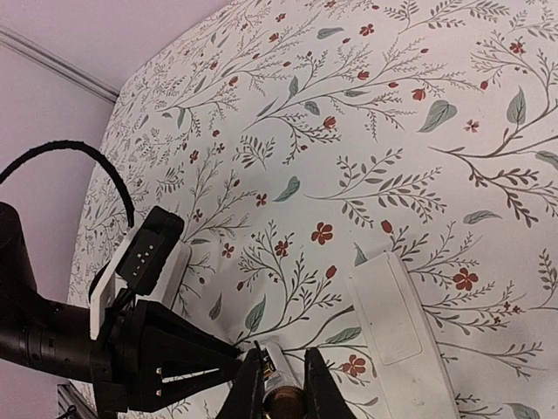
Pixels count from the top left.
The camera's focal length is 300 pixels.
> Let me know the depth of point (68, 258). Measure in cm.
53.7
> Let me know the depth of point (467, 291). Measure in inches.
5.7
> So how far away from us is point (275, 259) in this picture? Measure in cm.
23.0
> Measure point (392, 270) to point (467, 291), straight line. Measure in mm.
50
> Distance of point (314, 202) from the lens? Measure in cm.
22.6
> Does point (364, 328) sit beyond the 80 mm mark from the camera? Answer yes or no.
Yes
